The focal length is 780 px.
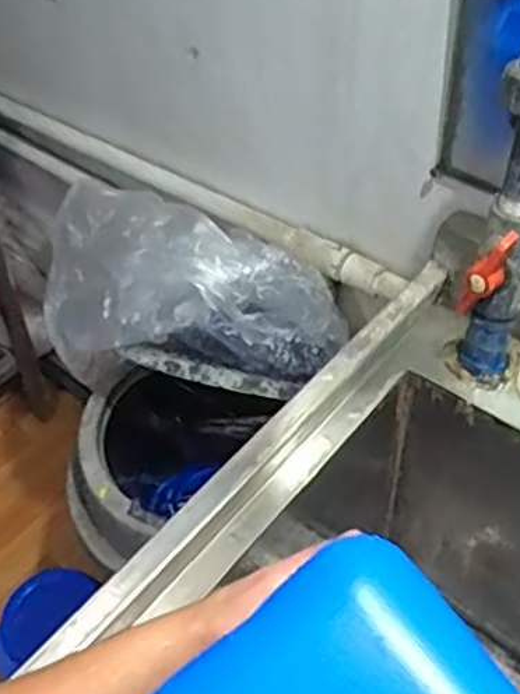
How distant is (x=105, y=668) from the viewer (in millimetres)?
437

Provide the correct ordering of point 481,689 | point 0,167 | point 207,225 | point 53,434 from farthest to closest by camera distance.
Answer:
point 53,434 → point 0,167 → point 207,225 → point 481,689

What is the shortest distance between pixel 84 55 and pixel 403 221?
2.330 feet

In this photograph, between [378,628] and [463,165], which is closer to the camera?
[378,628]

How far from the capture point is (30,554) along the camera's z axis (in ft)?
5.637

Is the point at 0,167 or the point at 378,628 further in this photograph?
the point at 0,167

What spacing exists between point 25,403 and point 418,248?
1263mm

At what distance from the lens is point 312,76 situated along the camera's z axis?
0.918 m

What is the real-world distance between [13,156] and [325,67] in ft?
2.390

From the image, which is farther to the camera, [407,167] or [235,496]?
[407,167]

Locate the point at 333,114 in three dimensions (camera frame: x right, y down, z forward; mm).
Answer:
(88, -279, 920)

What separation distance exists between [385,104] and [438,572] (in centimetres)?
54.1

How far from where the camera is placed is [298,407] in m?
0.683

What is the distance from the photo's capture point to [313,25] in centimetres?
87.0

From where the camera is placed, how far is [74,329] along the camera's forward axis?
986 mm

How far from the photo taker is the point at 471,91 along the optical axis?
75.1 cm

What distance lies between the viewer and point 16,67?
4.617ft

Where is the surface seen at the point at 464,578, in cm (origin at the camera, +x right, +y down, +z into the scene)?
(24.0, 26.9, 92.3)

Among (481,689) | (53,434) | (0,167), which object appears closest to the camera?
(481,689)

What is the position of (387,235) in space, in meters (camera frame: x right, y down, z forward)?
(0.157, -0.137, 0.948)

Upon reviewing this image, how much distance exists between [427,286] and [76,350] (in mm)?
450

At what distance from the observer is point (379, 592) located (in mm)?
372

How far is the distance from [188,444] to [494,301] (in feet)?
2.142
